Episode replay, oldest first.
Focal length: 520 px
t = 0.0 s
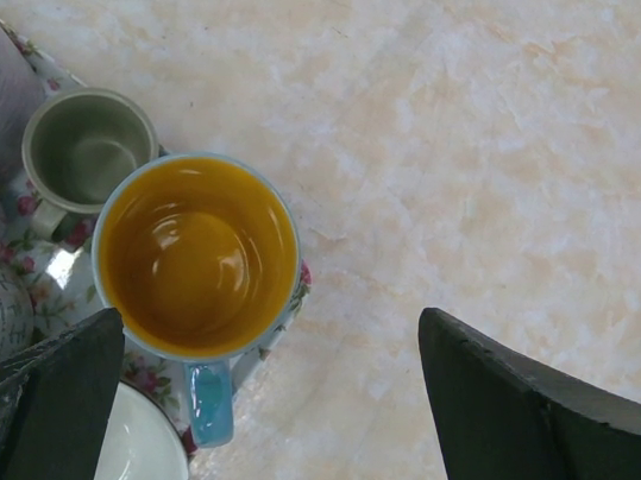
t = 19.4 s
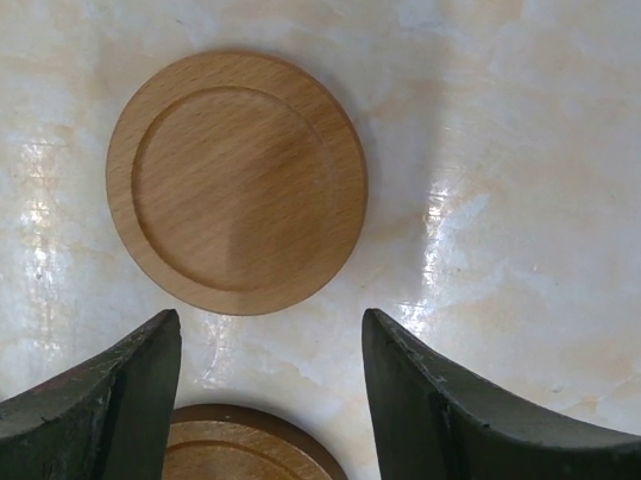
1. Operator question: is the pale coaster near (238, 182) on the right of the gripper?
nope
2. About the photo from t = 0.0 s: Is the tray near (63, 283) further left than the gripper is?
yep
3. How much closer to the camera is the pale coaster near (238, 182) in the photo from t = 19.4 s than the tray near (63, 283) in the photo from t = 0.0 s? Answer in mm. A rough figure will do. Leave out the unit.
127
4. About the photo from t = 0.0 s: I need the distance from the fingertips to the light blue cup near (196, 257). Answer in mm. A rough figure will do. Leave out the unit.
167
